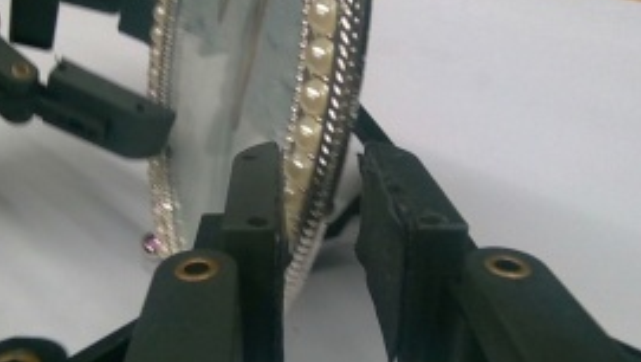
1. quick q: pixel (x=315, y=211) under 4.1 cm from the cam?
No.
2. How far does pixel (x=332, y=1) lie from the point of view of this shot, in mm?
89 mm.
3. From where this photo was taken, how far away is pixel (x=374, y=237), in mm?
88 mm.
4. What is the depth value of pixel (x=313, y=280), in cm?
21.0 cm.
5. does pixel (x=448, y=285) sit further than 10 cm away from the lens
No.
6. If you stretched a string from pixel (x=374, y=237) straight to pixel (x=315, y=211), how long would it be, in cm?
1.3 cm.
